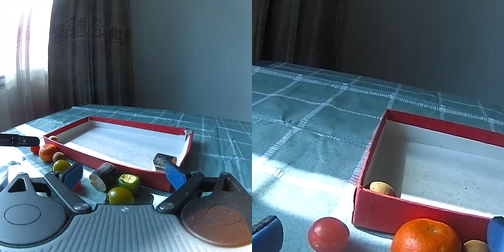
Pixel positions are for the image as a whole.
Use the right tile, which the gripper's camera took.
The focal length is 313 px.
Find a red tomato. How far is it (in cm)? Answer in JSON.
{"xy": [328, 236], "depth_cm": 18.4}
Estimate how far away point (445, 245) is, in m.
0.18
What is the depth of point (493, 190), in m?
0.31
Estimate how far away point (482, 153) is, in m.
0.38
